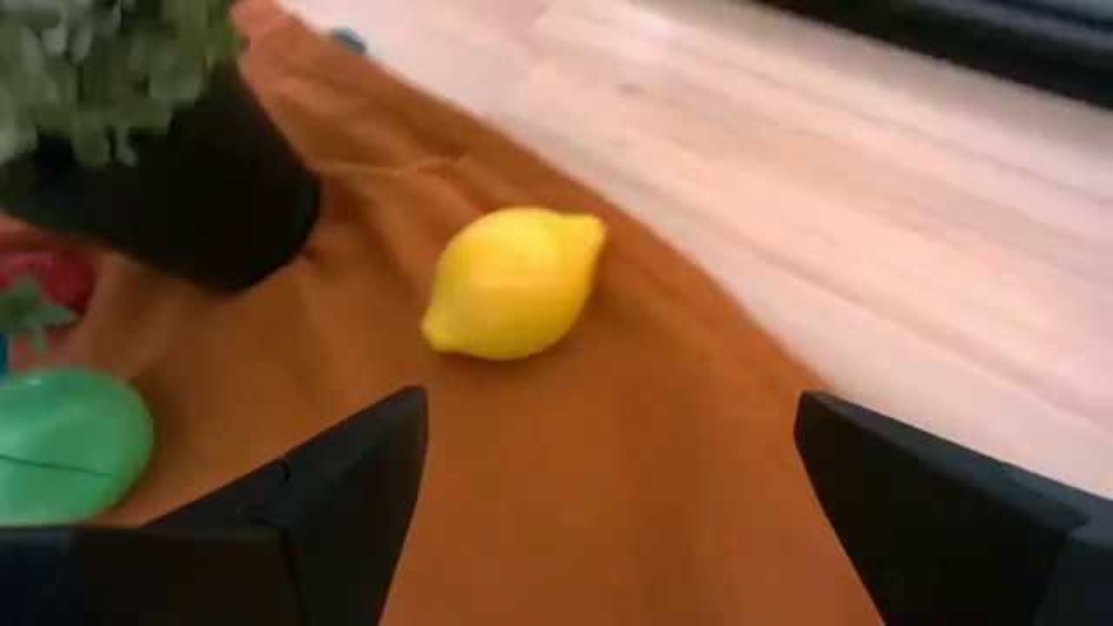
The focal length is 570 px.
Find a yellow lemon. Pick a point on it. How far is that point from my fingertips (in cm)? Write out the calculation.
Where the fingertips would meet: pixel (605, 415), depth ≈ 10.9 cm
Yellow lemon: pixel (515, 268), depth ≈ 16.0 cm
Ahead = object depth − fingertip depth = 16.0 − 10.9 = 5.1 cm
Right of the fingertips ≈ -2.1 cm
Down from the fingertips ≈ -3.3 cm
Straight-line distance = √(ahead² + right² + down²) = √(5.1² + (-2.1)² + (-3.3)²) = 6.4 cm
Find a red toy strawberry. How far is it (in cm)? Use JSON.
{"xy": [56, 268], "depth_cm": 22.4}
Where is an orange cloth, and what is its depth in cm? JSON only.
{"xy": [619, 510], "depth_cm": 15.3}
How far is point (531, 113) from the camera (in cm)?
23.7
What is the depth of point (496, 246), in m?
0.163
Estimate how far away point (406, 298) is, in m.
0.196
